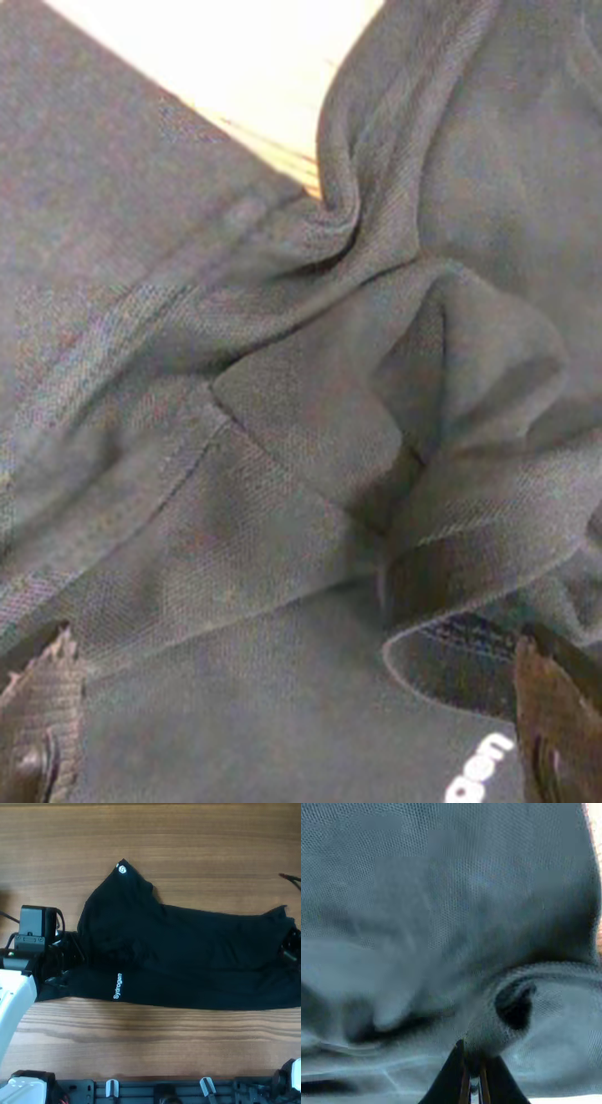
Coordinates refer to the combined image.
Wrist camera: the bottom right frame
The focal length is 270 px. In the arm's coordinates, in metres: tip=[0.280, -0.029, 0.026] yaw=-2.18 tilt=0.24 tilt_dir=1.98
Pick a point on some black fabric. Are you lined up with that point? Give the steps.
Black fabric: pixel (549, 1012)
Spot straight below the gripper: (487, 993)
Offset right in the picture ≈ 0.028 m
Offset up in the picture ≈ -0.006 m
Picture right, in the arm's axes = (cos(yaw), sin(yaw)) = (cos(-2.18), sin(-2.18)) = (-0.572, -0.820)
Picture up, in the arm's axes = (-sin(yaw), cos(yaw)) = (0.820, -0.572)
Move = offset right * picture right + offset up * picture up = 0.028 * (-0.572, -0.820) + (-0.006) * (0.820, -0.572) = (-0.021, -0.020) m
New position = tip + move = (0.280, -0.029) + (-0.021, -0.020) = (0.259, -0.049) m
Length of the move = sqrt((-0.021)^2 + (-0.020)^2) = 0.029 m
Lined up (within 0.02 m)? 0.029 >= 0.02, so no
